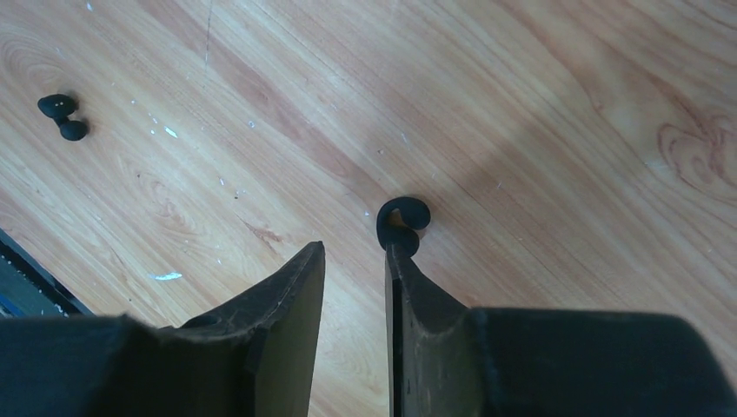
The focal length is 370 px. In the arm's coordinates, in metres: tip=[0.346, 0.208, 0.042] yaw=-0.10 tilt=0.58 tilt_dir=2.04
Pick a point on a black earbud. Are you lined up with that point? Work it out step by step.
Black earbud: at (57, 106)
Where the gripper would land: (372, 222)
Gap right in the image ≈ -0.184 m
Gap up in the image ≈ 0.049 m
Image right, in the arm's axes = (cos(yaw), sin(yaw)) = (cos(-0.10), sin(-0.10)) = (0.995, -0.100)
Image up, in the arm's axes = (-sin(yaw), cos(yaw)) = (0.100, 0.995)
Move = gap right × image right + gap up × image up = -0.184 × (0.995, -0.100) + 0.049 × (0.100, 0.995) = (-0.178, 0.067) m
Goal = tip + move = (0.346, 0.208) + (-0.178, 0.067) = (0.168, 0.275) m
Distance to move = √((-0.178)² + 0.067²) = 0.190 m
Lined up (within 0.02 m)? 0.190 ≥ 0.02, so no
